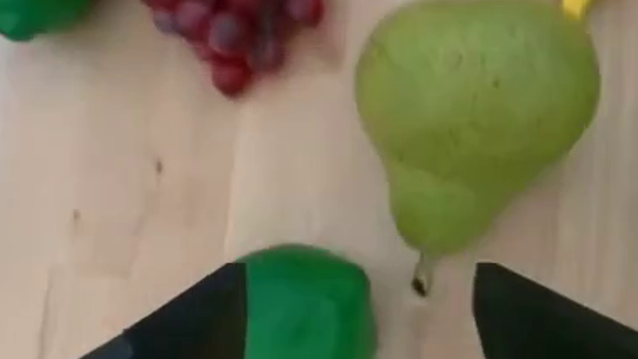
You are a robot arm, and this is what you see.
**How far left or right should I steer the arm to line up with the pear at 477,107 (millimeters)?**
Right: 35 mm

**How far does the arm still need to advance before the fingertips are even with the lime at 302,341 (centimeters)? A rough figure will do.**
5 cm

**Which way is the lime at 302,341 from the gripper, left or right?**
Left

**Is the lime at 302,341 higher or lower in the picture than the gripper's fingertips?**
Lower

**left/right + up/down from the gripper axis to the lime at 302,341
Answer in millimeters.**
Left: 16 mm, down: 49 mm

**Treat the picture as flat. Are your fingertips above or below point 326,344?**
Above

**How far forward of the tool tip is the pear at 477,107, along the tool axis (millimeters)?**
62 mm

